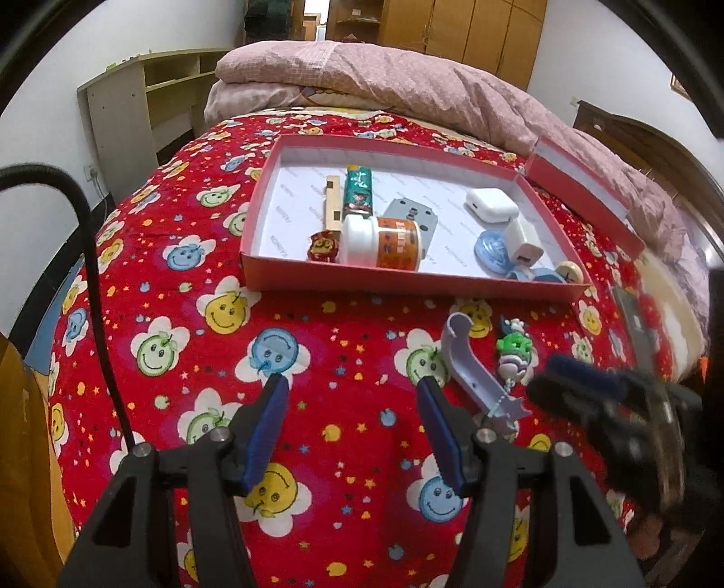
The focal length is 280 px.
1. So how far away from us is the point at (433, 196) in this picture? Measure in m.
0.249 m.
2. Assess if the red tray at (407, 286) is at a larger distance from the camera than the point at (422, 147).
No.
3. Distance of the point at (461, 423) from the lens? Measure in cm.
8.3 cm.
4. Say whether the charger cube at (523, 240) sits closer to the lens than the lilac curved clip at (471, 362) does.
No.
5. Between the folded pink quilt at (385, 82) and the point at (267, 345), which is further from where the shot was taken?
The folded pink quilt at (385, 82).
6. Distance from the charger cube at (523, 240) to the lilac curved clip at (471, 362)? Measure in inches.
4.2 in.
